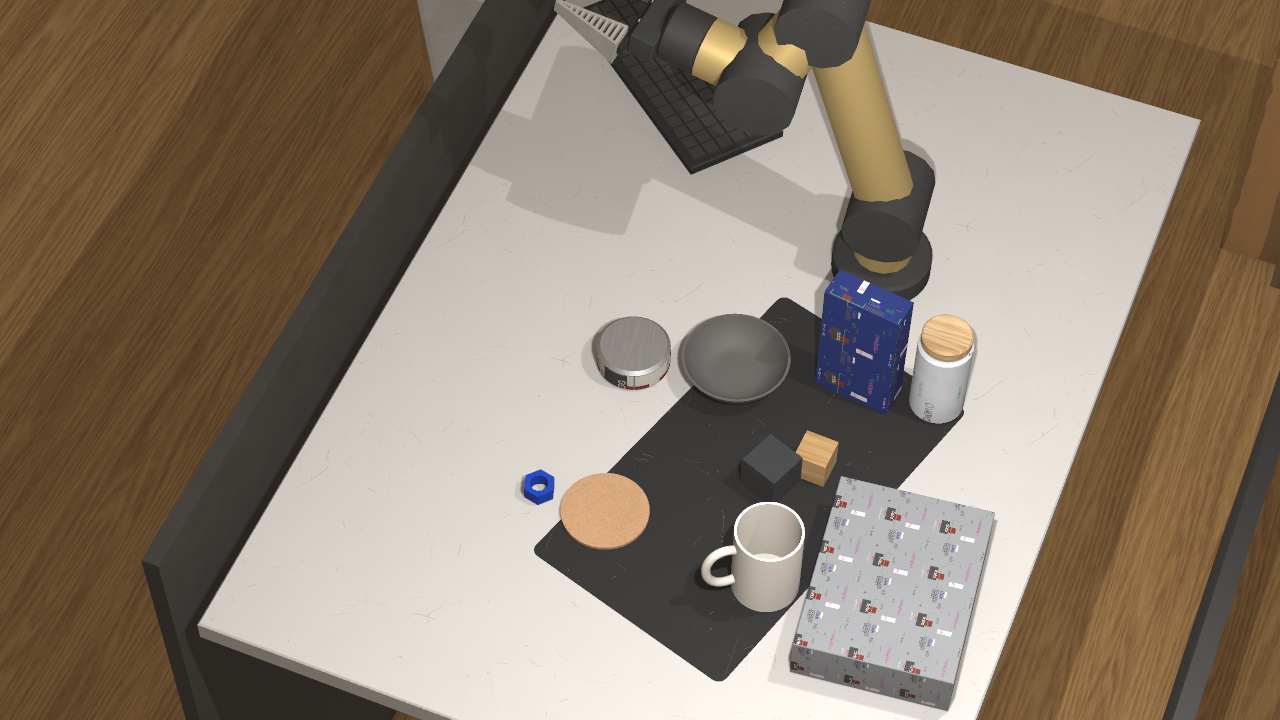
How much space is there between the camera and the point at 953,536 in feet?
9.186

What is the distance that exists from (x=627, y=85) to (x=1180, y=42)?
5.264 feet

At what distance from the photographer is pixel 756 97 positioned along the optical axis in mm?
2775

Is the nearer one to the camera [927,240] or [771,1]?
[927,240]

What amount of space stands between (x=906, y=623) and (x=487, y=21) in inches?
36.71

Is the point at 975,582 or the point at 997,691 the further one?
the point at 997,691

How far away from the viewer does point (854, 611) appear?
9.003 ft

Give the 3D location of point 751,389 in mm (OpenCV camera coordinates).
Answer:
(127, 34, 2981)

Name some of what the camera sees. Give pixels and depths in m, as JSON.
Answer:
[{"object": "bowl", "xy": [736, 358], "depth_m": 3.007}, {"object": "mug", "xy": [762, 557], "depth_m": 2.848}]

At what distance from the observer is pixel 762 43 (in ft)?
9.109

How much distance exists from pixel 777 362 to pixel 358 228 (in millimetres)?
502

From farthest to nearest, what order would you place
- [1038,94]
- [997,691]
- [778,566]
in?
[997,691], [1038,94], [778,566]

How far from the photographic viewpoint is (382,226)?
3.030m

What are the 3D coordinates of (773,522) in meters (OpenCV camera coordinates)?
(0.143, 0.174, 2.799)

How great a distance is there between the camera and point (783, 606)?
2812 mm

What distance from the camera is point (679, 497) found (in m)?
2.899

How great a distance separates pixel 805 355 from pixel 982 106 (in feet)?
1.480

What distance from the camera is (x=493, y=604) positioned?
281.6cm
